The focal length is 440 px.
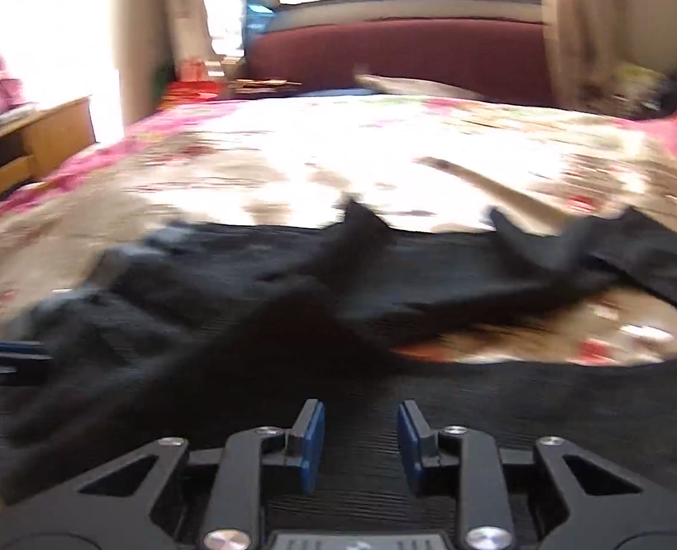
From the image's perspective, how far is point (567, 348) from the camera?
29.7 cm

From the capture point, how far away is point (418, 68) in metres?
1.95

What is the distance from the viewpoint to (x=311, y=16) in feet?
6.92

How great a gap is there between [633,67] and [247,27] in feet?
6.46

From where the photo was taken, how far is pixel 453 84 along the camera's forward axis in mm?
1921

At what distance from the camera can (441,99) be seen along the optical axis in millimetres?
1126

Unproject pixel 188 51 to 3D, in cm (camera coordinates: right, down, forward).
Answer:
(-84.4, -125.5, 215.6)

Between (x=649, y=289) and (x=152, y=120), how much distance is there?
134.6cm

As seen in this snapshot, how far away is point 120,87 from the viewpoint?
6.828 feet

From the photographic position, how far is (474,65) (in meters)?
1.86

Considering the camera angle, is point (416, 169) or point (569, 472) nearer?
point (569, 472)

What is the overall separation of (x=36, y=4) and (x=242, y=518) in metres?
2.36

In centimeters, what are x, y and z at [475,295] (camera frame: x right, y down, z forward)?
(10.5, 1.5, 33.0)

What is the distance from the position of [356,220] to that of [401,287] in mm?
107

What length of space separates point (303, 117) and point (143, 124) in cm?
53.2

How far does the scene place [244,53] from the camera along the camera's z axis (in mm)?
2179

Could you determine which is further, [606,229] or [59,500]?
[606,229]

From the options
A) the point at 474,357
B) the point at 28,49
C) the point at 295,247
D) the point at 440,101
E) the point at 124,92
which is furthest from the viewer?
the point at 124,92

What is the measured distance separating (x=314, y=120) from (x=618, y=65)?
5.313 ft

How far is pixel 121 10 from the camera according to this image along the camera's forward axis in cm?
192.1

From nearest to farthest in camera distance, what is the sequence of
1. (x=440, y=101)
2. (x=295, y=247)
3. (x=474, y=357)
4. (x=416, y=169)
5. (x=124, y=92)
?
(x=474, y=357)
(x=295, y=247)
(x=416, y=169)
(x=440, y=101)
(x=124, y=92)

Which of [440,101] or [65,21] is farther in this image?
[65,21]

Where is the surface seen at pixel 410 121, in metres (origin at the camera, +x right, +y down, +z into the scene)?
(0.154, -0.339, 0.929)
